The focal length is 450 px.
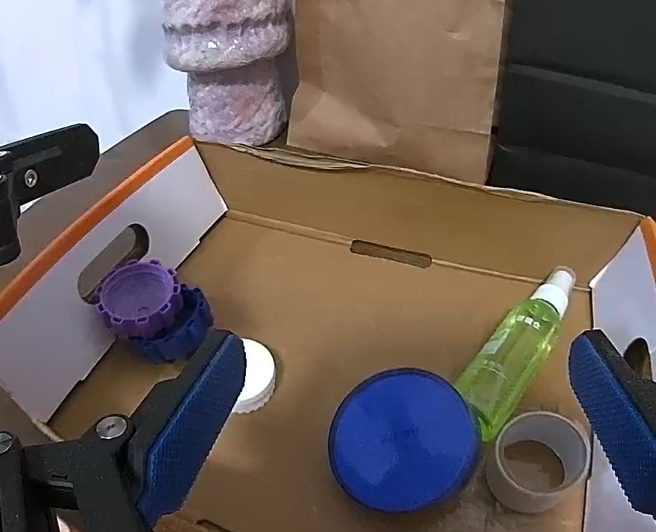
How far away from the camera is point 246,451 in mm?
211

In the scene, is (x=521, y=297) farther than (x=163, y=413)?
Yes

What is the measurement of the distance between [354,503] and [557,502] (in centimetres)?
9.2

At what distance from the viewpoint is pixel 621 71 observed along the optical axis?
9.05 inches

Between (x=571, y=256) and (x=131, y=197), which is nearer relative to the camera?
(x=571, y=256)

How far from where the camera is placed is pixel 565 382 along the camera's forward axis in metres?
0.22

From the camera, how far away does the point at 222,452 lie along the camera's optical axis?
0.21 meters

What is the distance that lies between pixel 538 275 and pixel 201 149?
0.26 m

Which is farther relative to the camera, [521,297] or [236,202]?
[236,202]

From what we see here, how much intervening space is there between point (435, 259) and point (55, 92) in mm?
827

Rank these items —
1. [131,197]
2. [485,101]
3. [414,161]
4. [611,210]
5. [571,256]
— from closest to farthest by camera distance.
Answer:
[611,210]
[571,256]
[131,197]
[485,101]
[414,161]

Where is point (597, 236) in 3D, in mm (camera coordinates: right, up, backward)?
(164, 15, -239)

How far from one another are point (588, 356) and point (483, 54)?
292 millimetres

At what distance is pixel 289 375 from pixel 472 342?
0.11 metres

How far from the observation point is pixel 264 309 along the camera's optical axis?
0.932 feet

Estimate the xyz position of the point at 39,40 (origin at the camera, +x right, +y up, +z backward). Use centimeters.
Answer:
(-58.9, 40.1, -66.1)

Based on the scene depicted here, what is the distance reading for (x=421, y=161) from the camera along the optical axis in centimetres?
37.6

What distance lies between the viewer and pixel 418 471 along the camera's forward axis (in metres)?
0.17

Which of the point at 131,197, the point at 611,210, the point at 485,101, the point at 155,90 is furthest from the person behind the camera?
the point at 155,90

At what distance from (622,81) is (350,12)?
233 millimetres

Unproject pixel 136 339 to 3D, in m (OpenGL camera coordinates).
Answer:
(-0.111, -0.044, -0.239)

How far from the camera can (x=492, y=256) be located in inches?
11.08

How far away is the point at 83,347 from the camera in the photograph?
0.797 feet
